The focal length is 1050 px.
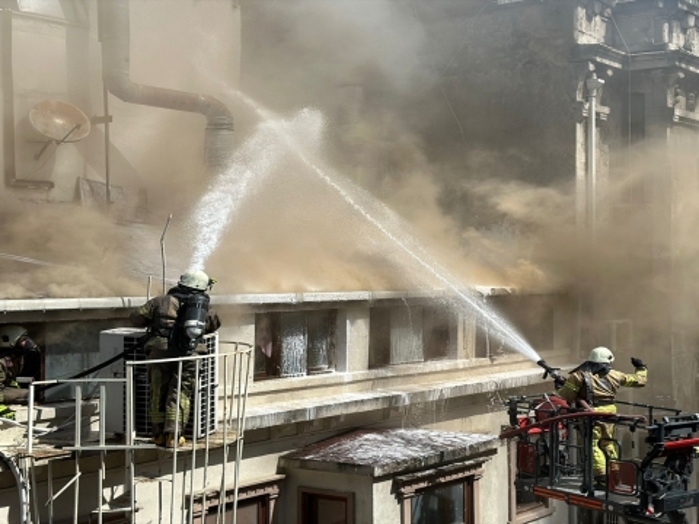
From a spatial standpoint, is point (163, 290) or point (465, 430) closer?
point (163, 290)

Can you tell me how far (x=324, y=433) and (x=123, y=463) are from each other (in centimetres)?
308

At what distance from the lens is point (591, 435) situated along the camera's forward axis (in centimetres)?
1099

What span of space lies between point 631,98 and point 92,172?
10.1 meters

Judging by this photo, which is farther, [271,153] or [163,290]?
[271,153]

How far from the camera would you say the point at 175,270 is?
12868mm

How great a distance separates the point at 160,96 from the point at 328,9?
463 centimetres

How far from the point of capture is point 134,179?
1867 centimetres

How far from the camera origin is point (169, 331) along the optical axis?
373 inches

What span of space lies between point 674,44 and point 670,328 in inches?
214

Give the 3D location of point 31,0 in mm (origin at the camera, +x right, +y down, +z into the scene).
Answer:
(-5138, -4223, 17180)

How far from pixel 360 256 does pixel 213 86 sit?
20.7ft

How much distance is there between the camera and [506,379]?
1568cm

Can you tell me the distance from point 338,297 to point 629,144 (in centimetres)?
891

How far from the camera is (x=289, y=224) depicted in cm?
1705

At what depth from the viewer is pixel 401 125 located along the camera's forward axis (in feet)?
68.6

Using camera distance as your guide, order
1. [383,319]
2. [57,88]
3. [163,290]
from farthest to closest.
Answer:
[57,88] > [383,319] > [163,290]

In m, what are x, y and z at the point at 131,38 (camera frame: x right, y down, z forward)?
(-3.90, -4.01, 19.01)

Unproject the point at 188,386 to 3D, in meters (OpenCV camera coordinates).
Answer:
(-1.45, 1.12, 9.54)

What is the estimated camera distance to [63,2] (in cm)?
1761

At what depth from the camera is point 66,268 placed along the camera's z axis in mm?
12157

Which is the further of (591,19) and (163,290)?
(591,19)

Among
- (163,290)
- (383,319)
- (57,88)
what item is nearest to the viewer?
(163,290)
